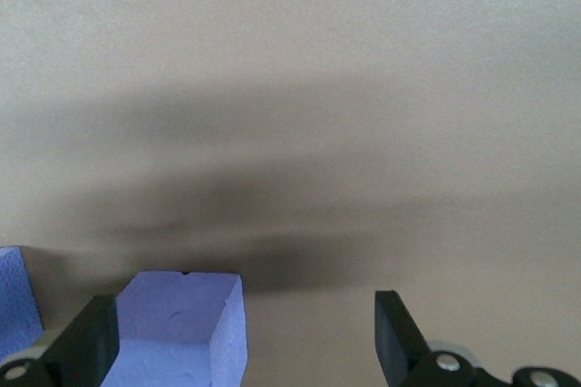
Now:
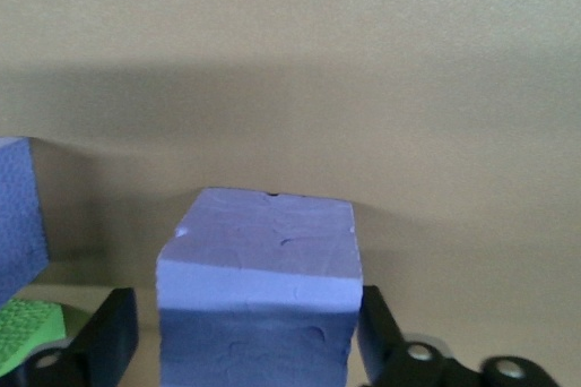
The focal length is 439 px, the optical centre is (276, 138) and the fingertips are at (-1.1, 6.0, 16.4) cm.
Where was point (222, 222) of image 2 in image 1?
[138, 302]
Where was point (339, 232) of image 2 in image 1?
[216, 303]
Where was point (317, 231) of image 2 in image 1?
[200, 304]
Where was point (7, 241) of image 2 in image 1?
[8, 322]
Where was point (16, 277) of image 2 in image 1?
[17, 346]
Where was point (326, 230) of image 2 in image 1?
[207, 302]
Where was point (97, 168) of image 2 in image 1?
[67, 262]
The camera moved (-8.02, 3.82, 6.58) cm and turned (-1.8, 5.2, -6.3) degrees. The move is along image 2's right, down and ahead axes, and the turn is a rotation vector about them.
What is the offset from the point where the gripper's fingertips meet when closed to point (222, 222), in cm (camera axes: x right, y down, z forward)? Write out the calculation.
In image 1: (138, 302)
Lens distortion: small
With the camera's turn undone = (138, 302) rotated by (1.8, -5.2, 6.3) degrees = (78, 273)
Parallax in x = 78 - 222 = -144 px
Pixels from centre = 78 - 276 = -198 px
Depth = (focal length * move right - pixels from centre * move ahead) / parallax = (439 * (-8.02) - (-198) * 6.58) / (-144) = (-3520.78 - (-1302.84)) / (-144) = -2217.94 / (-144) = 15.4 cm
Right of the camera = (x - centre x) * depth / focal length = (222 - 276) * 15.4 / 439 = -1.9 cm
Down from the camera = (y - centre y) * depth / focal length = (222 - 138) * 15.4 / 439 = 2.9 cm
Offset = (right, down, depth) - fingertips = (-1.9, 2.9, 15.4) - (-1.1, 6.0, 16.4) = (-0.8, -3.1, -1.0) cm
Between the fingers? no
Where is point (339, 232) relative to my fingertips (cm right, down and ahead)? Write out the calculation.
In image 1: (216, 303)
Lens distortion: small
With the camera's turn undone = (216, 303) rotated by (1.8, -5.2, 6.3) degrees = (158, 281)
Parallax in x = 158 - 339 = -181 px
Pixels from centre = 158 - 276 = -118 px
Depth = (focal length * move right - pixels from centre * move ahead) / parallax = (439 * (-8.02) - (-118) * 6.58) / (-181) = (-3520.78 - (-776.44)) / (-181) = -2744.34 / (-181) = 15.2 cm
Right of the camera = (x - centre x) * depth / focal length = (339 - 276) * 15.2 / 439 = 2.2 cm
Down from the camera = (y - centre y) * depth / focal length = (232 - 138) * 15.2 / 439 = 3.3 cm
Offset = (right, down, depth) - fingertips = (2.2, 3.3, 15.2) - (-1.1, 6.0, 16.4) = (3.3, -2.7, -1.2) cm
Between the fingers? no
